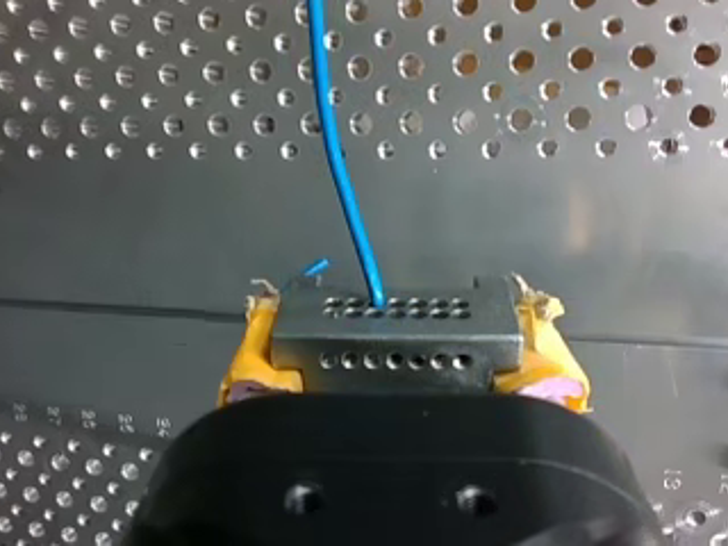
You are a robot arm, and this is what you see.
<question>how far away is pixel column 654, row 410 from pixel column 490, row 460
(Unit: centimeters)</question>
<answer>20.7 cm</answer>
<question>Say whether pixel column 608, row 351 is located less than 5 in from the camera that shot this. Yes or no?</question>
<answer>No</answer>
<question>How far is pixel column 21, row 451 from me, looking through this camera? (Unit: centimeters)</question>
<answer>36.2 cm</answer>
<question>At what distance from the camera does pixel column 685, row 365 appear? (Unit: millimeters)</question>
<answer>254 mm</answer>
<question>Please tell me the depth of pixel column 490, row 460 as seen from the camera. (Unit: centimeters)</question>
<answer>8.1 cm</answer>
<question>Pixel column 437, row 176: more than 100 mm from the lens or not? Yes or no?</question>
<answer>Yes</answer>
